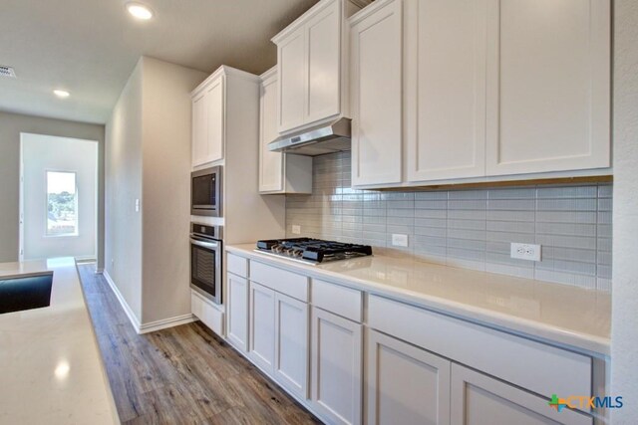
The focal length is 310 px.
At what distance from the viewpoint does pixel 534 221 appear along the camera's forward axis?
1.46 m

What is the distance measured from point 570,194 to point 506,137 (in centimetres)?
42

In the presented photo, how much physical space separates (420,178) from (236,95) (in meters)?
1.90

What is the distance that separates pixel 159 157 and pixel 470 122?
9.17 ft

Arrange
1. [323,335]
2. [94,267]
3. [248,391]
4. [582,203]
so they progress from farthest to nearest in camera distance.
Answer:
1. [94,267]
2. [248,391]
3. [323,335]
4. [582,203]

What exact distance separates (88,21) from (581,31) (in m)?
3.17

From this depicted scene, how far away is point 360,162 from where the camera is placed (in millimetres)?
1869

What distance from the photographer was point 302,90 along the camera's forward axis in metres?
2.13

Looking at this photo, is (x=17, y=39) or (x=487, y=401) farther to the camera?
(x=17, y=39)

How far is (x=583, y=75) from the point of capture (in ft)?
3.56

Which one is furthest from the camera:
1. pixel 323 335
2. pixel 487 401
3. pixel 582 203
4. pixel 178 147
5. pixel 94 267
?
pixel 94 267

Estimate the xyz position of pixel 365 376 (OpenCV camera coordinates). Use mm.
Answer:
(218, 773, 1439)

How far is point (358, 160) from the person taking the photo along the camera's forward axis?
1880mm

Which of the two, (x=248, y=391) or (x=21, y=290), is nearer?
(x=21, y=290)

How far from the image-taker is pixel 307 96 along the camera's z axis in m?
2.09

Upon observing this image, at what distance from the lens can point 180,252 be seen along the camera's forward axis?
10.4 feet

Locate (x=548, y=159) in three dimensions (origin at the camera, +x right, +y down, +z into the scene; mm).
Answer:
(878, -202, 1171)

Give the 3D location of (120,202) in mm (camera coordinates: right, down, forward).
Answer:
(-2591, -130, 3990)

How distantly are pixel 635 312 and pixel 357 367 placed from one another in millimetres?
1049

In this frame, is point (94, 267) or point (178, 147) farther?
point (94, 267)

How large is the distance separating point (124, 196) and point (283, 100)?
8.66ft

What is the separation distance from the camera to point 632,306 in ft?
2.57

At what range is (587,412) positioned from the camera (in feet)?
2.78
